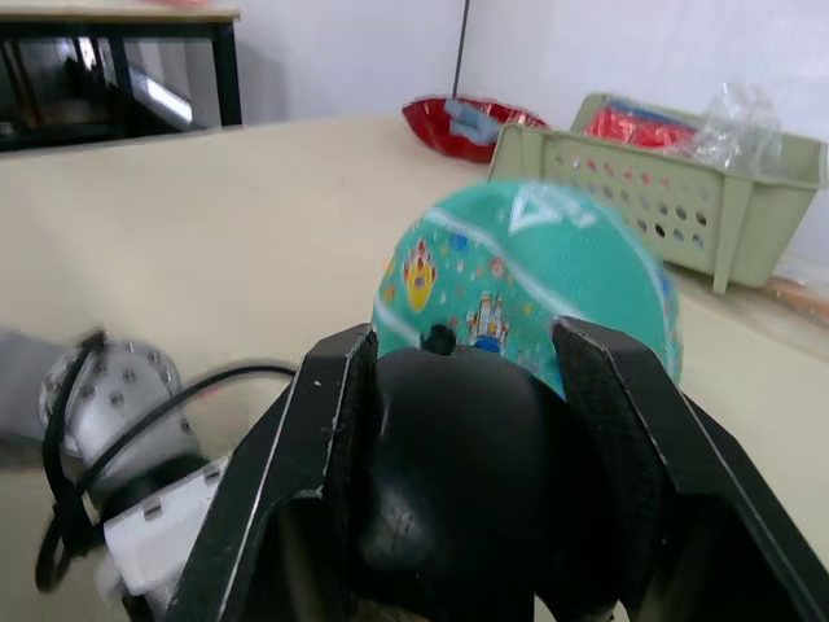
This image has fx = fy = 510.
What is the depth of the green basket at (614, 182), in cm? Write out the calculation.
Real size: about 29.0 cm
Endpoints: (494, 157), (798, 222)
Size in pixels = sqrt((798 - 494)^2 + (222 - 157)^2) = 311 px
Distance = focal length * real size / size in pixels = 510 * 29.0 / 311 = 47.6 cm
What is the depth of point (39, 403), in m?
0.22
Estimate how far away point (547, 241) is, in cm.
22.5
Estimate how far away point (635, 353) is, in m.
0.07
